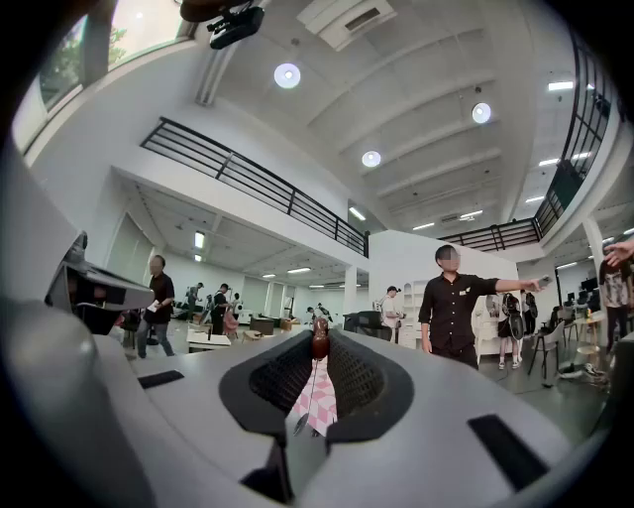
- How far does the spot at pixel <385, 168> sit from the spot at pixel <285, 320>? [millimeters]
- Close to 8811 millimeters.
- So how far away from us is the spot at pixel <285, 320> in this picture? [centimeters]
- Looks like 772.8 centimeters.
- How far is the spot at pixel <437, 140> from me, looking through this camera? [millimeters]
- It's roughly 3656 millimeters from the lens.
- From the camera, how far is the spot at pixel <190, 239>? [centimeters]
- Around 377.5 centimeters.
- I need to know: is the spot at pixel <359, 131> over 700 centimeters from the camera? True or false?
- False.
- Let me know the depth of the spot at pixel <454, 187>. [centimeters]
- Roughly 506.6 centimeters from the viewpoint.
